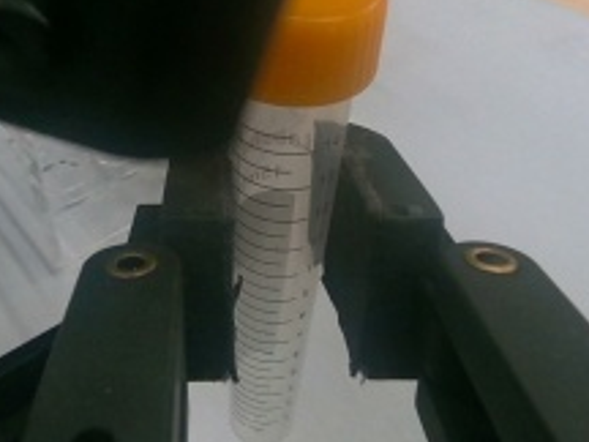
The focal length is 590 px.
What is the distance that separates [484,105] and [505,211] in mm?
80

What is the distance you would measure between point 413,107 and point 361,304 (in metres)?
0.25

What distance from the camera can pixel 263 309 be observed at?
0.10 metres

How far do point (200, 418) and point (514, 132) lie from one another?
0.703ft

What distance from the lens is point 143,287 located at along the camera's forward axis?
0.213 ft

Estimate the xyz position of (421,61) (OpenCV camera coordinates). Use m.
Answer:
(0.074, -0.094, 0.351)

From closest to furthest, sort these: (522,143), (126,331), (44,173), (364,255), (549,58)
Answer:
(126,331) < (364,255) < (44,173) < (522,143) < (549,58)

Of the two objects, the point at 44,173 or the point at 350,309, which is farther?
the point at 44,173

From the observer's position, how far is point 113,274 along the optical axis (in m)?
0.07

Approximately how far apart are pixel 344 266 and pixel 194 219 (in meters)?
0.02

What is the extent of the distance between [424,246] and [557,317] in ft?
0.06

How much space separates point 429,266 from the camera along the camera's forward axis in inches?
3.12

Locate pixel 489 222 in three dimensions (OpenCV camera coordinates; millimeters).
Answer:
(84, 0, 268)

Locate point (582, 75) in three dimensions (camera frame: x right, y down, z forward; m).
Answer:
(0.165, -0.085, 0.354)

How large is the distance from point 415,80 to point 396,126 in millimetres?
45

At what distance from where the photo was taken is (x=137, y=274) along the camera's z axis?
0.221ft

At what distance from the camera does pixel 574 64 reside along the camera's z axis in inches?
14.29

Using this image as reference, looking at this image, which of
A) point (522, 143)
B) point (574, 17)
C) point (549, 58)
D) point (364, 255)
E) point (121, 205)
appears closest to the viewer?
point (364, 255)

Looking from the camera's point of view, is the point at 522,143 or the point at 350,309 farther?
the point at 522,143

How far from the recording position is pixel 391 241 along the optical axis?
0.08 m

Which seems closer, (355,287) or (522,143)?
(355,287)

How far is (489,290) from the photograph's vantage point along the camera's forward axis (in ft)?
0.23

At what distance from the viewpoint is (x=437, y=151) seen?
0.30 meters
